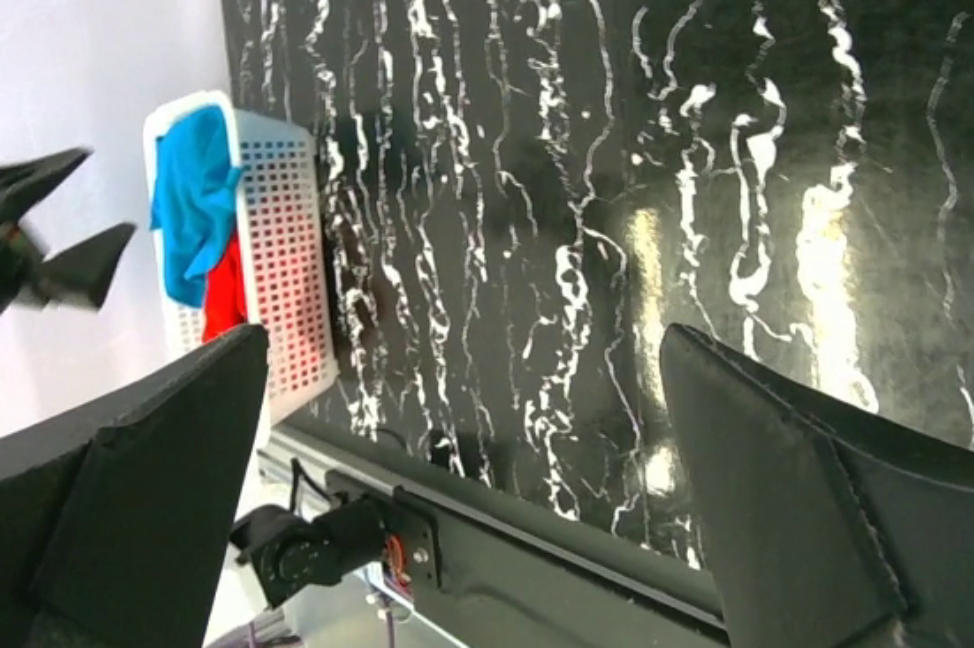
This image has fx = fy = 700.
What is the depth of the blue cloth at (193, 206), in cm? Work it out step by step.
Real size: about 7.2 cm
Opposite edges: (152, 203), (235, 210)
Size in the image = sqrt((235 - 152)^2 + (210 - 203)^2) = 83 px
Depth = focal length * real size / size in the image = 700 * 7.2 / 83 = 60.7 cm
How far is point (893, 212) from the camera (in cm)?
31.9
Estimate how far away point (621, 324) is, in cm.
44.8
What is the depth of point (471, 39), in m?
0.522
